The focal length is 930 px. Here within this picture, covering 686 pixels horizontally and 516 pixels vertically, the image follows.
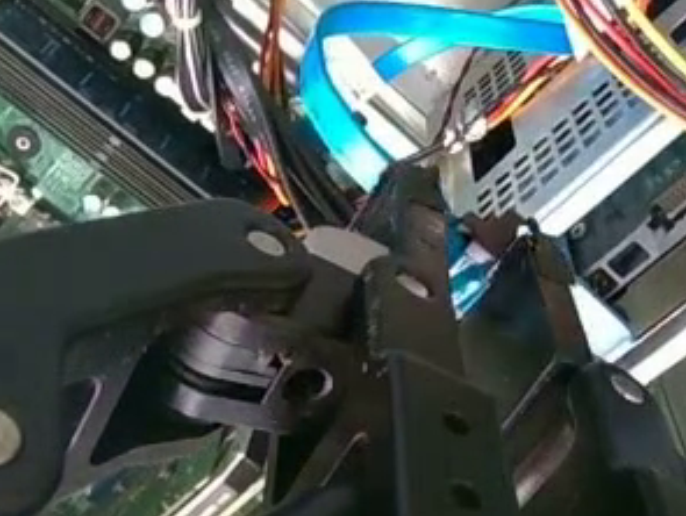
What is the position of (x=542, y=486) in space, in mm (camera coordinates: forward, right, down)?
(112, 25, 28)

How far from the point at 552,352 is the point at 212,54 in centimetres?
16.4

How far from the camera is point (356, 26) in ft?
0.65

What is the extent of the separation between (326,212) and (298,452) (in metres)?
0.16

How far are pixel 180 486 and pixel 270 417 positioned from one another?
0.24 m

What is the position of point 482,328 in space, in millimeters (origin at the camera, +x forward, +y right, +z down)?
(144, 22, 11)

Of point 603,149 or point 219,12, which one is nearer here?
point 603,149

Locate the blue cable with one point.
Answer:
[338, 129]

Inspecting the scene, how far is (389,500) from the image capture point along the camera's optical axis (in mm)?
78

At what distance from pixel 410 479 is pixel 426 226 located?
64 mm

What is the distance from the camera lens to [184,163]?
0.31 metres

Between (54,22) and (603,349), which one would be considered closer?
(603,349)

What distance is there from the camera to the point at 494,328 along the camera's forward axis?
14.1 cm

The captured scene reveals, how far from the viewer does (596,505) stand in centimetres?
9.9

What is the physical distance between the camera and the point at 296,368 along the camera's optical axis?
10.7 centimetres

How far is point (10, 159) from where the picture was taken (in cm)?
33.9

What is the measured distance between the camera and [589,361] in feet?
0.41
